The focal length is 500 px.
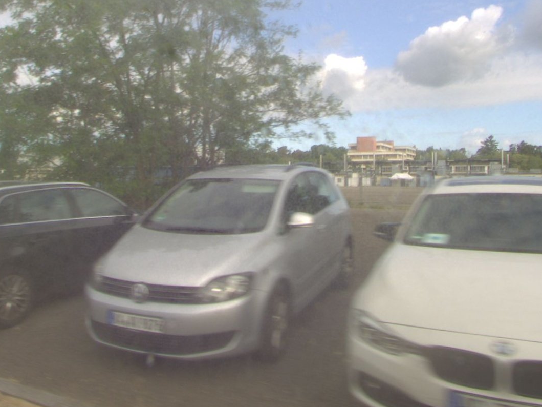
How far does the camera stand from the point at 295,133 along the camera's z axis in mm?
15027

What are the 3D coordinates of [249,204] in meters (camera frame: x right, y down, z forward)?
(-0.32, 0.01, 7.03)

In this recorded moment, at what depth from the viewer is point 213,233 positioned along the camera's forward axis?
462cm

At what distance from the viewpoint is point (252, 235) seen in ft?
14.3

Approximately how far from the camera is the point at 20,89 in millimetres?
10425

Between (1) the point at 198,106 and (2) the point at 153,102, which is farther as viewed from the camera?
(2) the point at 153,102

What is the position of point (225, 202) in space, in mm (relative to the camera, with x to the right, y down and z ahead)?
(-573, -20, 6201)

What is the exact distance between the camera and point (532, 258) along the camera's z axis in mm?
3536

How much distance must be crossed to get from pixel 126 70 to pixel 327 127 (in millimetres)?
8036

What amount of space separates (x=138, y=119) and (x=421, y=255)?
11010 mm

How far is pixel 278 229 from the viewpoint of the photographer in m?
4.63

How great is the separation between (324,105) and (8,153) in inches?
439

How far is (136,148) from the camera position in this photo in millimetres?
11201

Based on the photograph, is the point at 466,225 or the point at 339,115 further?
the point at 339,115

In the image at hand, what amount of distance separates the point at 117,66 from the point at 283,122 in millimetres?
7359

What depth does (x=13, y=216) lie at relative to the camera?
17.0ft

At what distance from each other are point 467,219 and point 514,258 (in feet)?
5.80

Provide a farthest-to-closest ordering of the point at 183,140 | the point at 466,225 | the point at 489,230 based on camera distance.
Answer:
the point at 183,140, the point at 489,230, the point at 466,225

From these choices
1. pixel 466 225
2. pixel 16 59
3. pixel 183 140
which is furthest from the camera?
pixel 183 140

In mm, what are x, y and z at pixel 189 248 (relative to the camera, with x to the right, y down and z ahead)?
(-691, 364, 4199)

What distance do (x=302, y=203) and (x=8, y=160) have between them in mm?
7284

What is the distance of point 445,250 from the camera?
3.90m

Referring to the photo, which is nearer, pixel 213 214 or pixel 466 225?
pixel 466 225
